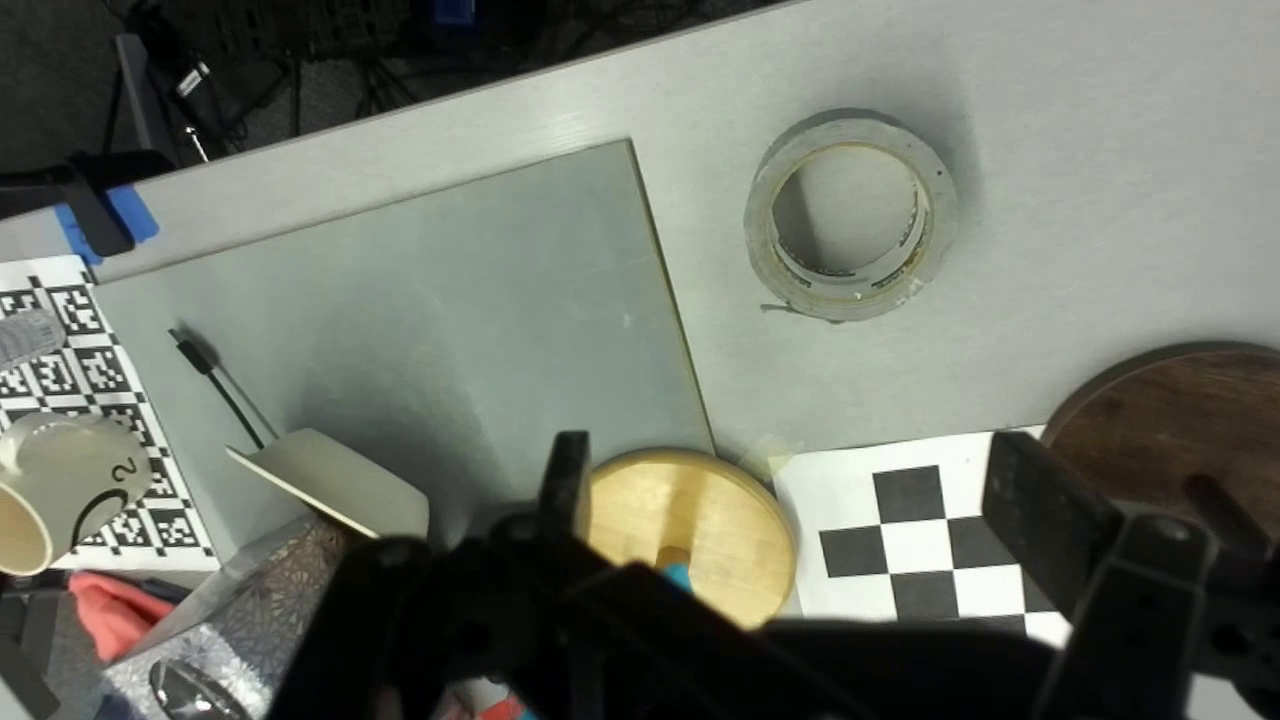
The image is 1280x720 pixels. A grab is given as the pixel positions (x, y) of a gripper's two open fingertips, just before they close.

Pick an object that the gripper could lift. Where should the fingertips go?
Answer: [[733, 245], [799, 224]]

